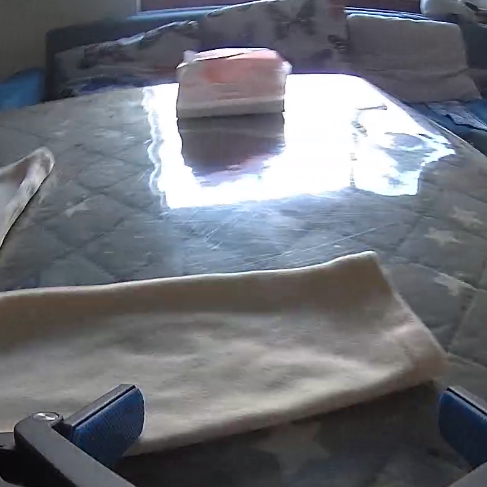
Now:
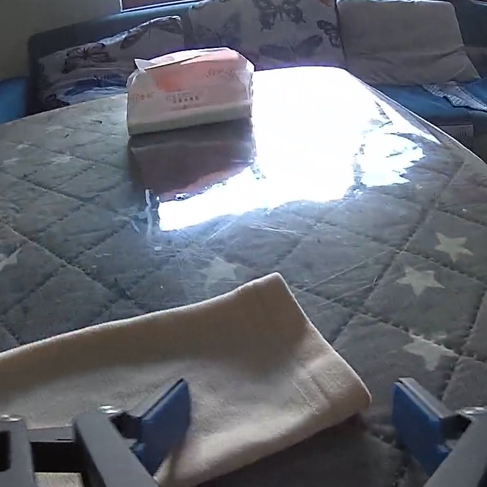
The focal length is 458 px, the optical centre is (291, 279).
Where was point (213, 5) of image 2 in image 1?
[230, 14]
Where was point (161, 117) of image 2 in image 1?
[206, 105]
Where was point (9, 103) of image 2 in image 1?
[26, 94]
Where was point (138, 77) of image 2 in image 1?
[187, 67]
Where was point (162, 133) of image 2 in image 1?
[205, 119]
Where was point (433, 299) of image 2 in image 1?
[452, 251]
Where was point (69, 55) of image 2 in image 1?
[87, 52]
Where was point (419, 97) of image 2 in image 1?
[423, 114]
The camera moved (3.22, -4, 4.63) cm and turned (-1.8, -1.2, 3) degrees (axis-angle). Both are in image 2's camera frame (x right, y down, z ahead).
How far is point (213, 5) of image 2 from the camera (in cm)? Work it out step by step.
In image 1: (230, 14)
Lens distortion: too large to triangulate
Depth ≈ 156.9 cm
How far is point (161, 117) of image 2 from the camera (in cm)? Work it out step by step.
In image 1: (206, 105)
Lens distortion: too large to triangulate
Depth ≈ 39.6 cm
